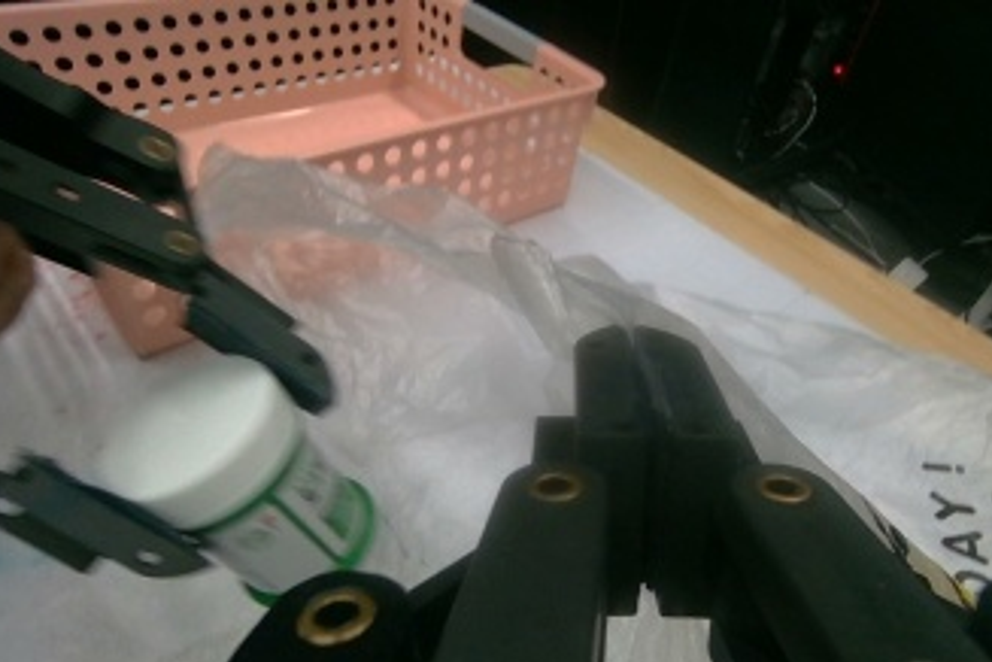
(1) What would the small white-capped plastic bottle measure tip to tip? Roughly is fine.
Solution: 6 centimeters
(2) please estimate depth for the small white-capped plastic bottle
Roughly is fine.
Solution: 13 centimeters
(3) Estimate the small white-capped plastic bottle's real width, not how big it looks in the image. Roughly is fine.
Solution: 3 centimeters
